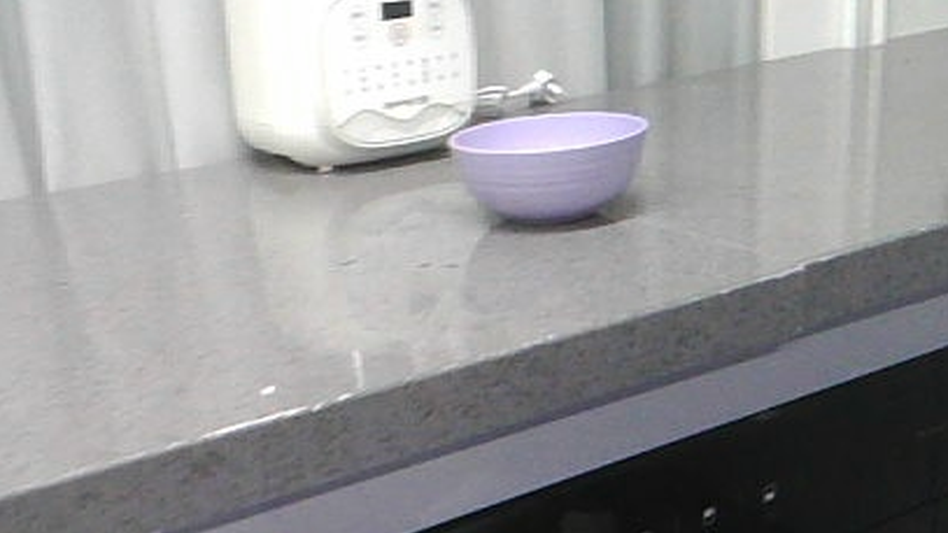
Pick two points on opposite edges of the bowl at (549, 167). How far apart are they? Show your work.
Actual span ≈ 11.5 cm
Endpoints: (460, 167), (634, 167)
Span in pixels = 634 - 460 = 174 px
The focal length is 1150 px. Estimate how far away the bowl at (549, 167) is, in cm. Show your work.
Depth = focal length * actual span / span in pixels = 1150 * 11.5 / 174 = 76.0 cm
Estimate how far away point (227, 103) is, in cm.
112.4
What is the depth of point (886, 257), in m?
0.68
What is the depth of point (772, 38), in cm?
141.1
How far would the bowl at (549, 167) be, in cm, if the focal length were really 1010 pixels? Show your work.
Depth = focal length * actual span / span in pixels = 1010 * 11.5 / 174 = 66.8 cm
